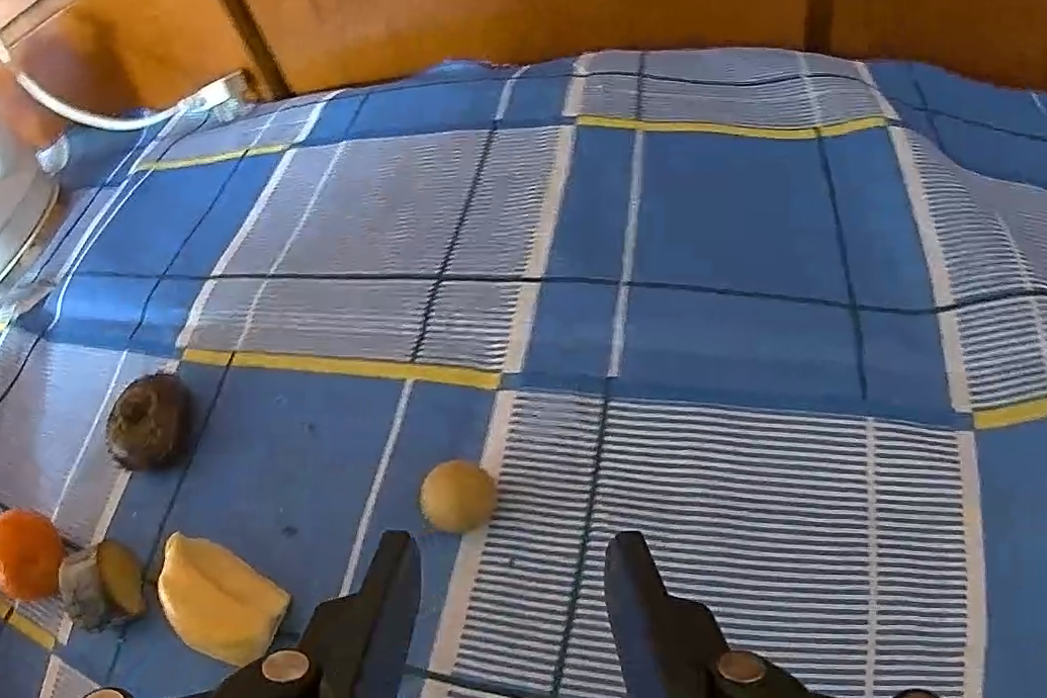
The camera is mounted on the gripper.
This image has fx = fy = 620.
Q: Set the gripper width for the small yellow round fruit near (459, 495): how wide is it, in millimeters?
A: 25 mm.
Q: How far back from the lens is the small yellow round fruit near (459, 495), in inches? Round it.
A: 8 in.
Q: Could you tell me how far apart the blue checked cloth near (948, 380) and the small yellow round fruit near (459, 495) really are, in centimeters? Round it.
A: 18 cm.
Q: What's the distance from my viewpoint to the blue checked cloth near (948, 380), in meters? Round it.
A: 0.19 m.
